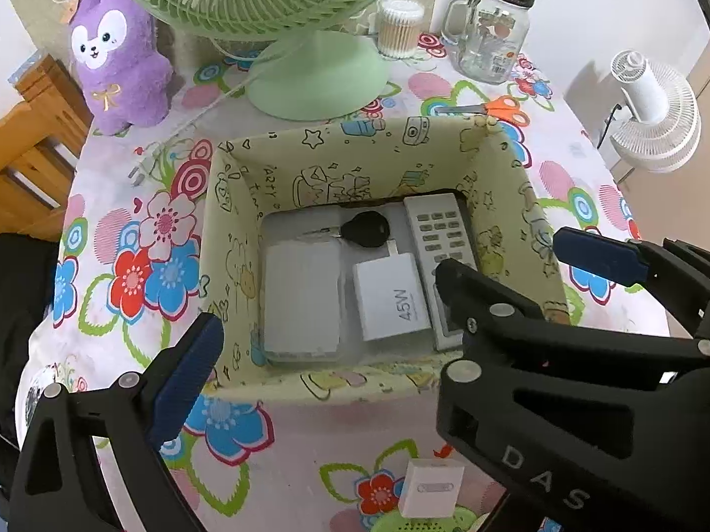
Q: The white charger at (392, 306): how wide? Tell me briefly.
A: To fit around the white charger at (392, 306), the fingers should spread 4.5 centimetres.
